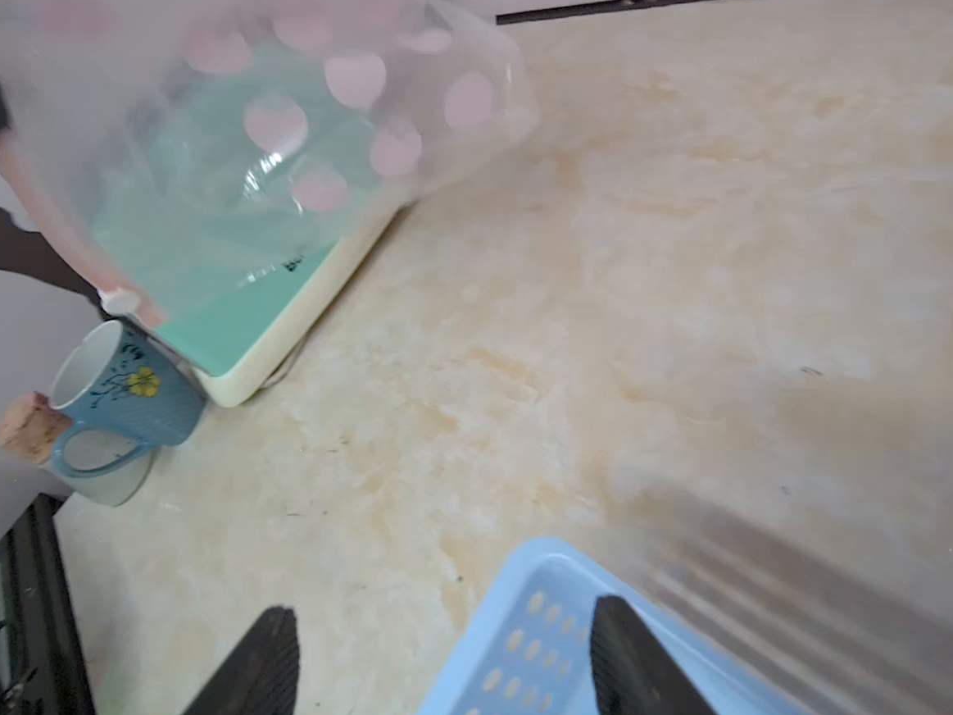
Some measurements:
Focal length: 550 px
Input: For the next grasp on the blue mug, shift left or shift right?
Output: Left.
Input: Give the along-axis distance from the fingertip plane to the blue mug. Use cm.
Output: About 31.9 centimetres.
